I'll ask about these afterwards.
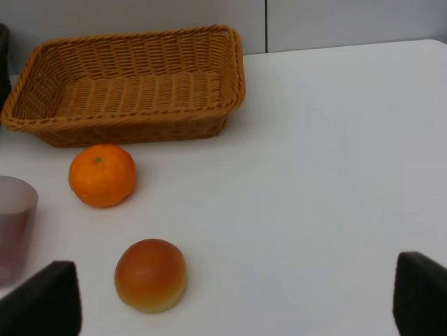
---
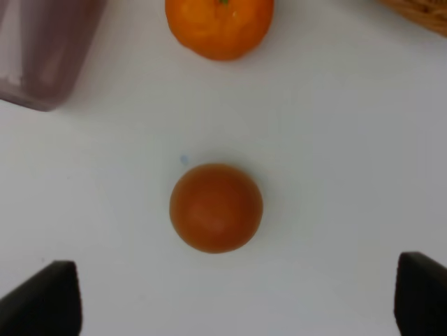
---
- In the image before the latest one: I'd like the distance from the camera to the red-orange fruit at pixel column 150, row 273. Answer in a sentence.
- Looking through the camera, the red-orange fruit at pixel column 150, row 273 is about 356 millimetres away.
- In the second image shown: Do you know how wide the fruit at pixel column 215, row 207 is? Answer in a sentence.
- Measured across, the fruit at pixel column 215, row 207 comes to 65 millimetres.
